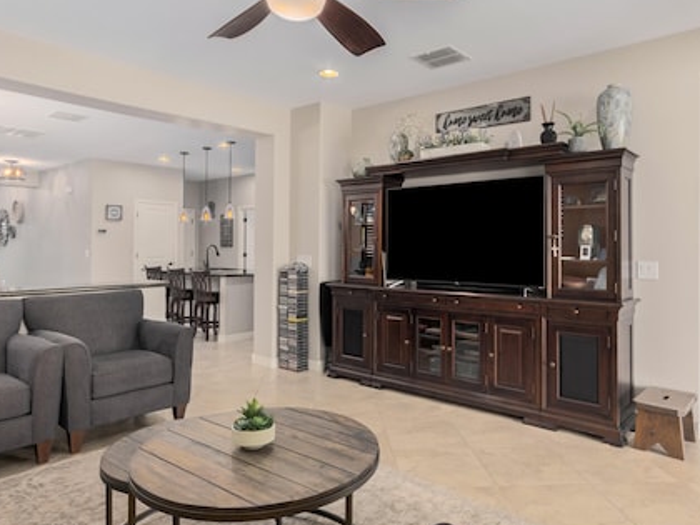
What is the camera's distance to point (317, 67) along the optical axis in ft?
13.9

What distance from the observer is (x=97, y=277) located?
8903 mm

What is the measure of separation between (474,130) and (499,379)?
6.58ft

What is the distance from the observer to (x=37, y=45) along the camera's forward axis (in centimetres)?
365

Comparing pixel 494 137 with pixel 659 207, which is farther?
pixel 494 137

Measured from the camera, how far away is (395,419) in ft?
12.9

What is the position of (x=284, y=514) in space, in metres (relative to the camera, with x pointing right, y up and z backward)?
(-0.21, -0.80, -1.69)

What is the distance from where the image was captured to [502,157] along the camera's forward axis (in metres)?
3.95

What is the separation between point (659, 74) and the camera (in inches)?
139

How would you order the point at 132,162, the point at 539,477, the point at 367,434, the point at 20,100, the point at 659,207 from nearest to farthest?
the point at 367,434
the point at 539,477
the point at 659,207
the point at 20,100
the point at 132,162

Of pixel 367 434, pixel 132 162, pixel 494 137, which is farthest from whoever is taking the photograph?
pixel 132 162

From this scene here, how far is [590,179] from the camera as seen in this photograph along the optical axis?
354cm

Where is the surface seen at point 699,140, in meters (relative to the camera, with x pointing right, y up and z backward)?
(2.37, 0.83, -3.40)

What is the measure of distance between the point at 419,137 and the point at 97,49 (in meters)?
2.72

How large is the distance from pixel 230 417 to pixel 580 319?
239 cm

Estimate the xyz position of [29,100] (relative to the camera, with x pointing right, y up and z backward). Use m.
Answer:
(-3.27, 1.66, -5.29)

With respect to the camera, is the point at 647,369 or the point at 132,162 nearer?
the point at 647,369

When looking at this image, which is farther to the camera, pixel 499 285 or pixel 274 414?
pixel 499 285

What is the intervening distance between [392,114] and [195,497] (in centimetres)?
420

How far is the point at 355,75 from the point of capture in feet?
14.5

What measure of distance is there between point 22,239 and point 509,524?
11.3 metres

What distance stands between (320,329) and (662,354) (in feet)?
10.1

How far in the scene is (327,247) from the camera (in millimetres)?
5406
